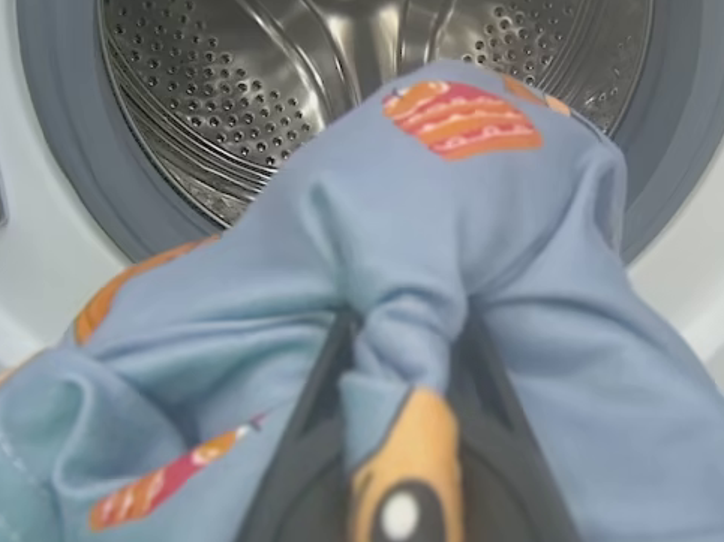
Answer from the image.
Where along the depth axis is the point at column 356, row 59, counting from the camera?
Approximately 62.6 cm.
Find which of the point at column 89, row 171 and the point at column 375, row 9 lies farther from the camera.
The point at column 375, row 9.
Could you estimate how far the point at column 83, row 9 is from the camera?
Approximately 28.5 cm.
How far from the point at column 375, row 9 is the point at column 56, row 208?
Approximately 35.6 cm.
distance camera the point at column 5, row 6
Approximately 28.3 cm.
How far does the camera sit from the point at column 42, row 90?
Approximately 30.0 cm.
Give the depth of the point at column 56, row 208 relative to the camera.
Approximately 33.5 cm.
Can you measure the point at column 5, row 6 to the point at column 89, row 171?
Approximately 7.5 cm.
